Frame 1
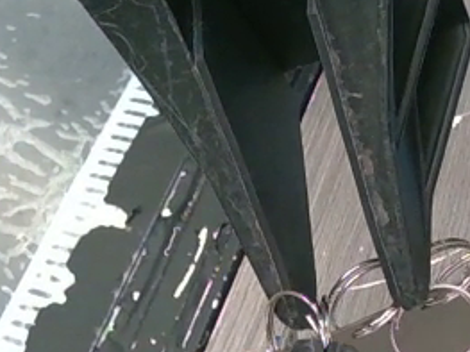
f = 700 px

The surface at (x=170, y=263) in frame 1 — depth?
44.4 cm.
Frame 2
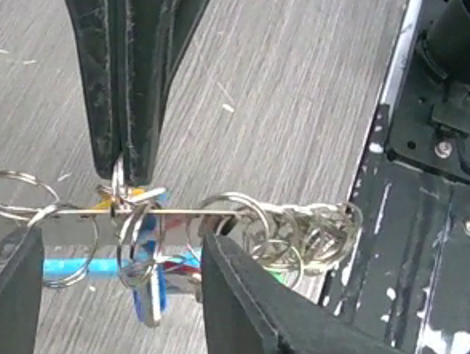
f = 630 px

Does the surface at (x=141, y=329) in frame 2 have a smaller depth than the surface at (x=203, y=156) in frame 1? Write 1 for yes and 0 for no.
0
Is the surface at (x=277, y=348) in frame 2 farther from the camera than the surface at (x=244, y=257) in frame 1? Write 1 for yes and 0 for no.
0
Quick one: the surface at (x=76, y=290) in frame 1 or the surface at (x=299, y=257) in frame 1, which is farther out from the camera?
The surface at (x=76, y=290) in frame 1.
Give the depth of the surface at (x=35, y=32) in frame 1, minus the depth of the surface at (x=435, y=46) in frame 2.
11.0 cm.
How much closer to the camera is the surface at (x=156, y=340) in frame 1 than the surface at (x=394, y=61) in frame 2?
7.2 cm.
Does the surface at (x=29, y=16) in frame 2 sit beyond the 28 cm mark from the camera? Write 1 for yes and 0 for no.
1
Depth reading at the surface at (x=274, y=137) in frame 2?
44.1 cm.
